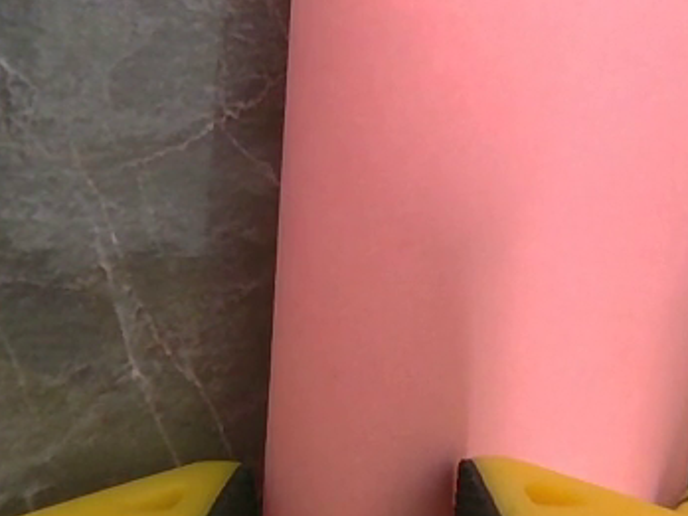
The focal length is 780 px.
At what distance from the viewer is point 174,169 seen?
83mm

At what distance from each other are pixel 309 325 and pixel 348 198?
15 mm

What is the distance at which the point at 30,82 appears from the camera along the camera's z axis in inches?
2.91

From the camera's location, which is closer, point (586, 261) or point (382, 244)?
point (382, 244)

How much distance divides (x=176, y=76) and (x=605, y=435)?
0.083 metres

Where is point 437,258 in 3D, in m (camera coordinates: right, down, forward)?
(0.011, 0.000, 0.092)

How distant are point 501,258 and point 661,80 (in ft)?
0.133

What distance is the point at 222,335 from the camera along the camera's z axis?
3.54 inches

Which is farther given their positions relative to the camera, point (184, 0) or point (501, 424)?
point (501, 424)

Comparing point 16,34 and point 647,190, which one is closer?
point 16,34

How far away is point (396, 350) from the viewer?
0.295ft

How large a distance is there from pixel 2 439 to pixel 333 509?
0.118 ft

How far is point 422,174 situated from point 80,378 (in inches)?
1.70

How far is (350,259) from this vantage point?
0.085 metres

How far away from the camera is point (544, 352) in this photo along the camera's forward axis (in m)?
0.107

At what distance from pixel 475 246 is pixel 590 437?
0.041 m

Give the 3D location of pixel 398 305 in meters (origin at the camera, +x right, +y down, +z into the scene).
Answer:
(0.006, 0.005, 0.089)

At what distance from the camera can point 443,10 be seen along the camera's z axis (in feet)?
0.283

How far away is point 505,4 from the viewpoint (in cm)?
9.2

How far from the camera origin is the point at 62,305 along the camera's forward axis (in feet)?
0.262

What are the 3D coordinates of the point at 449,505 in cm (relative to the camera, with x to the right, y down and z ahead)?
(1.3, 3.1, 9.9)
